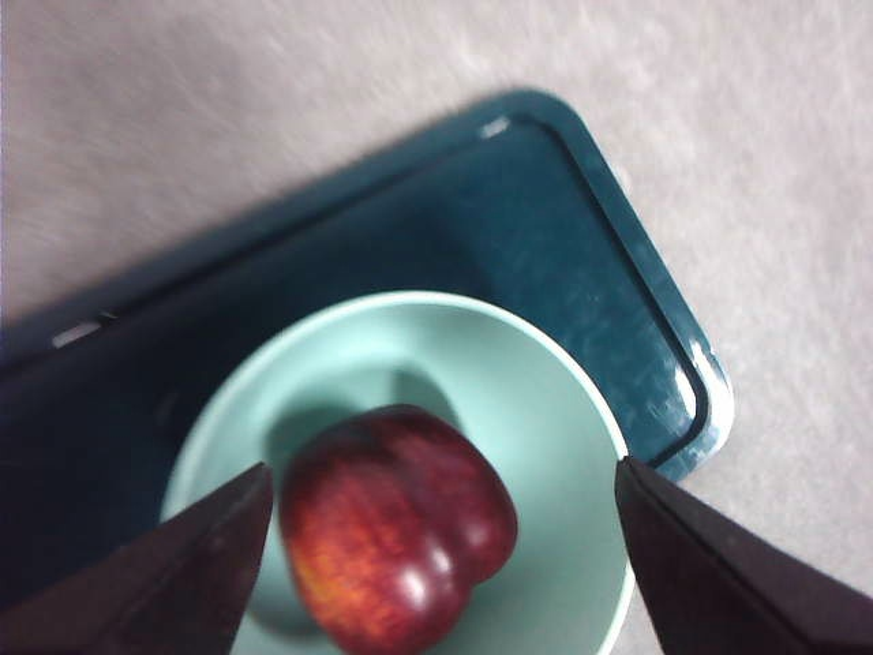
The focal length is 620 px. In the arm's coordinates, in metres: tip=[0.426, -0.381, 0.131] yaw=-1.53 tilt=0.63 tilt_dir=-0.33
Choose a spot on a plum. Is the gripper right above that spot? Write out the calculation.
Plum: pixel (397, 526)
Going straight down, the gripper lands at: (408, 475)
Offset right in the image ≈ -0.003 m
Offset up in the image ≈ -0.012 m
Image right, in the arm's axes = (cos(yaw), sin(yaw)) = (cos(-1.53), sin(-1.53)) = (0.041, -0.999)
Image up, in the arm's axes = (-sin(yaw), cos(yaw)) = (0.999, 0.041)
Move = offset right × image right + offset up × image up = -0.003 × (0.041, -0.999) + (-0.012) × (0.999, 0.041) = (-0.012, 0.003) m
Goal = tip + move = (0.426, -0.381) + (-0.012, 0.003) = (0.414, -0.378) m
Distance to move = √((-0.012)² + 0.003²) = 0.012 m
Lined up (within 0.02 m)? 0.012 < 0.02, so yes
